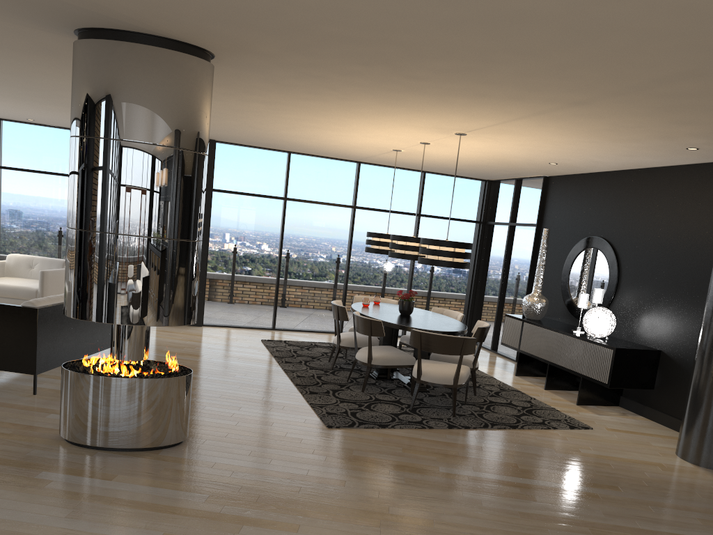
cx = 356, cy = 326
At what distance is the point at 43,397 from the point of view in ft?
17.1

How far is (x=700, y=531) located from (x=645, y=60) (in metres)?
2.93

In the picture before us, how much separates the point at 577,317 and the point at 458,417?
2.94 meters

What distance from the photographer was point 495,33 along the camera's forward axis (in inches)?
123

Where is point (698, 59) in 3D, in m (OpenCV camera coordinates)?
(1.76, -1.38, 3.18)

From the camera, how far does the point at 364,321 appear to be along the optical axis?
6378 mm

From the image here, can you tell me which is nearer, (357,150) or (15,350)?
(15,350)

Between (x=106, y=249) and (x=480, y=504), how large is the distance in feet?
9.69

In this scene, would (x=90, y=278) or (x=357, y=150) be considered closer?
(x=90, y=278)

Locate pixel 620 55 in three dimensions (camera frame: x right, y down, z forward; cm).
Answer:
(139, -143, 324)

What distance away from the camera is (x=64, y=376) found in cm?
423

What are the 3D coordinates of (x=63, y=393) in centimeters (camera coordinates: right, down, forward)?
(-202, 46, 425)

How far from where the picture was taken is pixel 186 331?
874 cm

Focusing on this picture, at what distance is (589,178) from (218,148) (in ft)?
17.0

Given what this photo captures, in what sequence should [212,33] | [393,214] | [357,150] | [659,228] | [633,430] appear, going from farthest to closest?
1. [393,214]
2. [357,150]
3. [659,228]
4. [633,430]
5. [212,33]

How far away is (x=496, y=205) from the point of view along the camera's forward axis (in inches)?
397

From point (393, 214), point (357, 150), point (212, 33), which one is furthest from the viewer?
point (393, 214)

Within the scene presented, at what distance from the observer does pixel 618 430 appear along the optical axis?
6127 mm

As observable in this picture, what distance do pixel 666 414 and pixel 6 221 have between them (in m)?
9.46

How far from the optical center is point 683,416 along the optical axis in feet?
18.1

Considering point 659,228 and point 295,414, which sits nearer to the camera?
point 295,414

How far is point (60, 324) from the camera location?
550cm

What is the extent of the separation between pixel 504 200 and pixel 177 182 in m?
6.87
